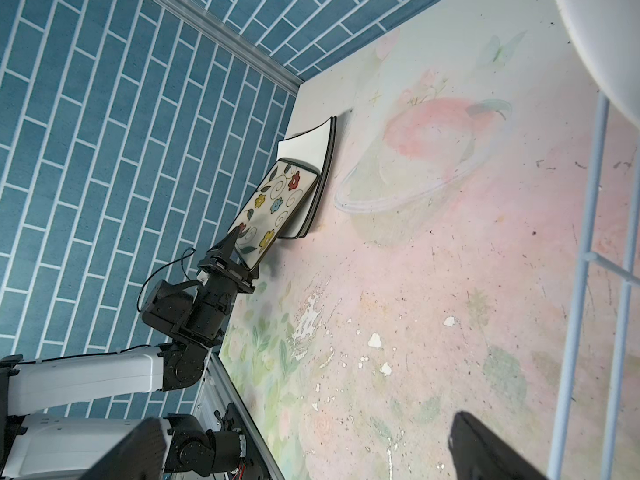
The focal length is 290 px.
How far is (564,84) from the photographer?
29.9cm

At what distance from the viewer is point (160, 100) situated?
667mm

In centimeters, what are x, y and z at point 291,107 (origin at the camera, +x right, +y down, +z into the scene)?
(-8.1, -34.3, 84.3)

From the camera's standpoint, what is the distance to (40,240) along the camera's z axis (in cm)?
56.9

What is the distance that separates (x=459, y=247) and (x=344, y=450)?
27.3 cm

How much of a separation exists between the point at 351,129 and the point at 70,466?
64.1cm

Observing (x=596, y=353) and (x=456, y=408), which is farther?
(x=456, y=408)

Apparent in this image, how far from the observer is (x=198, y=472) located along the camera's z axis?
0.44 metres

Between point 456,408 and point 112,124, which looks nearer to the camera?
point 456,408

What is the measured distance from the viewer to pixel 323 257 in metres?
0.51

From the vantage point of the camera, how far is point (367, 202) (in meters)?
0.46

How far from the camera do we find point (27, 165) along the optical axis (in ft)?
1.80

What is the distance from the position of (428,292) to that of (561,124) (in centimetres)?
18.8

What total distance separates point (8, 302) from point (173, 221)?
0.35 metres

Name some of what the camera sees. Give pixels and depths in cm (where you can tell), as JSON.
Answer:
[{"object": "cream flowered square plate", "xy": [275, 204], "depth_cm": 59.5}, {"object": "white wire dish rack", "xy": [585, 259]}]

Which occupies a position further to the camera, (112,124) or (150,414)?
(150,414)

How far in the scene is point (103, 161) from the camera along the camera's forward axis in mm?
617

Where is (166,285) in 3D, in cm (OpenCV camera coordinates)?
(-24.4, 6.9, 44.6)
